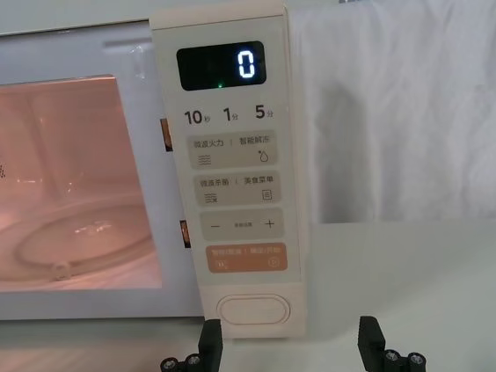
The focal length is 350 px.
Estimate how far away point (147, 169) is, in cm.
23.4
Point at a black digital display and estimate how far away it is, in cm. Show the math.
Position in the image: (224, 65)
Edge pixels: (179, 70), (264, 61)
Size in the image = sqrt((264 - 179)^2 + (70 - 61)^2) = 85 px
True size ≈ 5.2 cm
Distance from the camera = focal length * true size / size in the image = 350 * 5.2 / 85 = 21.4 cm
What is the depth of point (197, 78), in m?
0.209
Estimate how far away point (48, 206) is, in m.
0.533
